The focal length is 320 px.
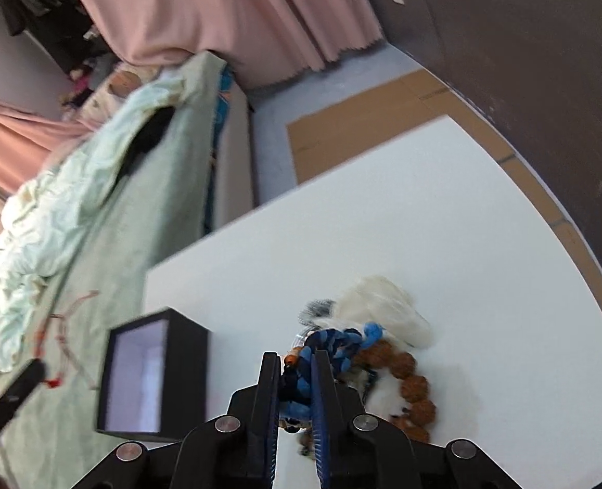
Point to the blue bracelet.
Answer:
[340,342]

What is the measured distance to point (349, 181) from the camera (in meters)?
0.327

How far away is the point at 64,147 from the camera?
1.381m

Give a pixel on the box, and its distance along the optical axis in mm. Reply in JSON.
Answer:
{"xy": [183, 365], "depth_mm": 251}

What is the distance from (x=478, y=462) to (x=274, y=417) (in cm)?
5.8

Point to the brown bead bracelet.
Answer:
(412,386)

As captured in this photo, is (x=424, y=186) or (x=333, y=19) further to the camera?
(x=333, y=19)

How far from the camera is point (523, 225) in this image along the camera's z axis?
0.208 m

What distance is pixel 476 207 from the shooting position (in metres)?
0.239

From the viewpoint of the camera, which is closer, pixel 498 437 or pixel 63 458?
pixel 498 437

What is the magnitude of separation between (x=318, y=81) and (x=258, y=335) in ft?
5.027

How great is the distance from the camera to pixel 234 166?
94.7 centimetres

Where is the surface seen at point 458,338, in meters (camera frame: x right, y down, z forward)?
(0.108, 0.062, 0.194)

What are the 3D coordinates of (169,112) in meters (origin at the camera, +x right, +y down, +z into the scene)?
(-0.360, -0.380, 0.792)

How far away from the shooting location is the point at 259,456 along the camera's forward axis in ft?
0.218

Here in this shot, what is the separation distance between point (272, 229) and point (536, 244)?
256mm

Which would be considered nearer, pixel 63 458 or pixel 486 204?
pixel 486 204

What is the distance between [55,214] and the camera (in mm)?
792

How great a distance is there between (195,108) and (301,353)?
926 millimetres

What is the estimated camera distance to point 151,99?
29.71 inches
